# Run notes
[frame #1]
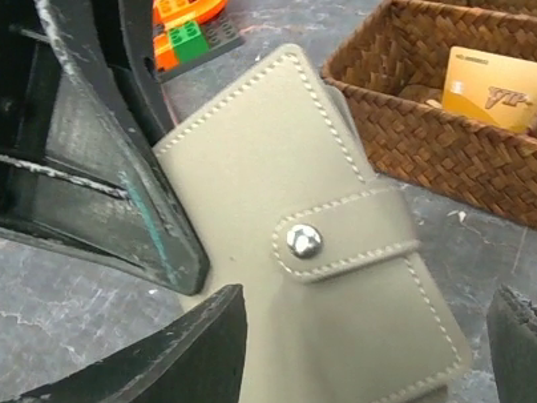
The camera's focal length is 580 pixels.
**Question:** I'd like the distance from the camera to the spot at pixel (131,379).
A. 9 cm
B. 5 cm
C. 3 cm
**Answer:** A

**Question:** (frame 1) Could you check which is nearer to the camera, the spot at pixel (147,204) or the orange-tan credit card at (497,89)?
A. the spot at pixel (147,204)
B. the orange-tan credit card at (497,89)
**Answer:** A

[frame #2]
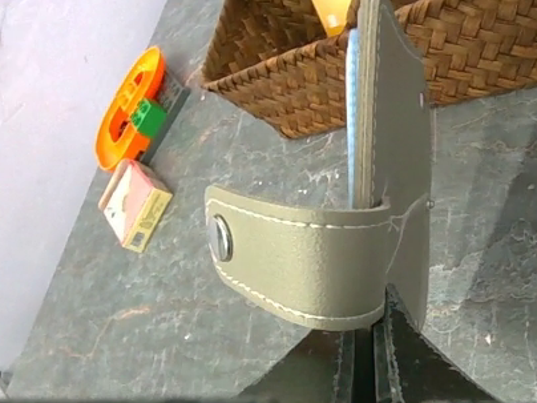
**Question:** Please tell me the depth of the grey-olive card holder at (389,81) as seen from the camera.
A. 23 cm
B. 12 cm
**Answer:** B

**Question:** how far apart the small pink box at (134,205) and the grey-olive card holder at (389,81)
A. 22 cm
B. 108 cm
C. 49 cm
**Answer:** C

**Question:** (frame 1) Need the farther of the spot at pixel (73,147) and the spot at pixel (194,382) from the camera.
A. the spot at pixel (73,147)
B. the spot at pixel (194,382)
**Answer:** A

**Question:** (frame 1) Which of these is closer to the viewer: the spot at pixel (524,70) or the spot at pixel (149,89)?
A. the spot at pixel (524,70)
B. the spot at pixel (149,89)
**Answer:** B

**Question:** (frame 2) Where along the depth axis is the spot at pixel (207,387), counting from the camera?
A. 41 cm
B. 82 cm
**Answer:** A

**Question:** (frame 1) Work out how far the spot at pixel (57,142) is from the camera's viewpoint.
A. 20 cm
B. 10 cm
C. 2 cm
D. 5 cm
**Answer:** A

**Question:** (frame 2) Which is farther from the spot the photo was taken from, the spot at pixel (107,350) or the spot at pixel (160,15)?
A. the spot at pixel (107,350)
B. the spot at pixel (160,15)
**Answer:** B

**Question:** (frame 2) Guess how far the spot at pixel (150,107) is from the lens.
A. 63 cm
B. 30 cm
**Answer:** A

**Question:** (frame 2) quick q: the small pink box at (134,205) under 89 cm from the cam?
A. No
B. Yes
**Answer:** B

